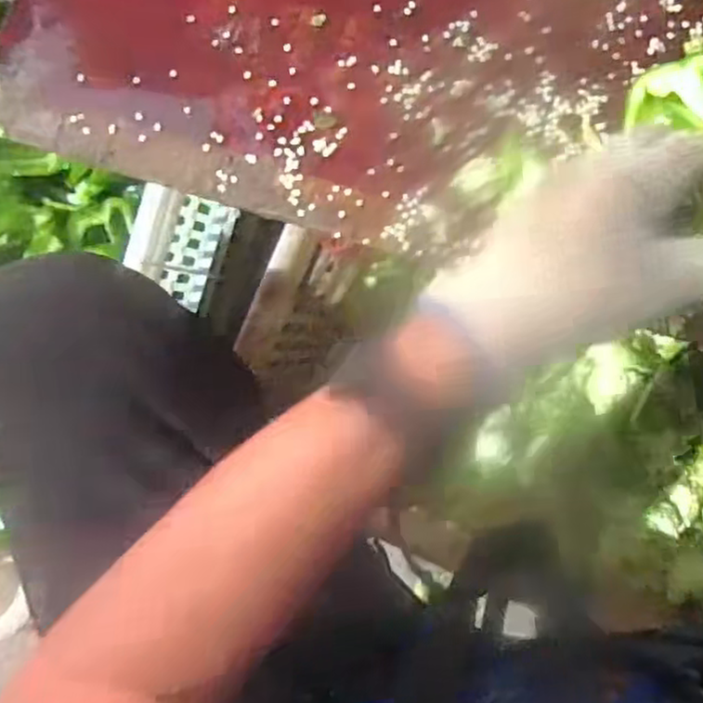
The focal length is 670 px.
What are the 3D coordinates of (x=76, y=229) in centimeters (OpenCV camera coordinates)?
(-24.8, -11.9, 67.4)

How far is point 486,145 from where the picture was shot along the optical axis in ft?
1.30

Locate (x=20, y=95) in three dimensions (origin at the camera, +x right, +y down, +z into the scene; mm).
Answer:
(-207, -168, 463)

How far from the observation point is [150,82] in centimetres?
44.9

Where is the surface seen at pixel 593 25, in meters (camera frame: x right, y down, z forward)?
(0.150, -0.202, 0.378)

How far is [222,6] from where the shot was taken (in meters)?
0.44

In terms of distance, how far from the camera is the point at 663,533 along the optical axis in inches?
19.01

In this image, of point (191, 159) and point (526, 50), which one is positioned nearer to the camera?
point (526, 50)

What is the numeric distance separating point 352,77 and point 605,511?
0.35 m

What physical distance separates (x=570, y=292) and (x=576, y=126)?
163 mm

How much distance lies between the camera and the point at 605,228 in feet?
0.87

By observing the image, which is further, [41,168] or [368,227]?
[41,168]

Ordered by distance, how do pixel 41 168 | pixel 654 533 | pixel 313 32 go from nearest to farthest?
pixel 313 32
pixel 654 533
pixel 41 168

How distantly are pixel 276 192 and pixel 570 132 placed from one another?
186 mm

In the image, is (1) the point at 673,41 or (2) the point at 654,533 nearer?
(1) the point at 673,41

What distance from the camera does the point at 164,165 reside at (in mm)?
447

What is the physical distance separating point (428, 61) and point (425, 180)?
0.08m

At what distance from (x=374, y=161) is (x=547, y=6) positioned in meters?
0.15

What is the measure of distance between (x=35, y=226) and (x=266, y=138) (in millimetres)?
321

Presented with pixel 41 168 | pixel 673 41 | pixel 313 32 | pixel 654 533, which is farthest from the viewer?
pixel 41 168

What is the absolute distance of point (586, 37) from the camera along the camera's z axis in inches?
14.99

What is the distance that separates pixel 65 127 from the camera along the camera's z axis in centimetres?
46.2

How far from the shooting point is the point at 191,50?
442 millimetres
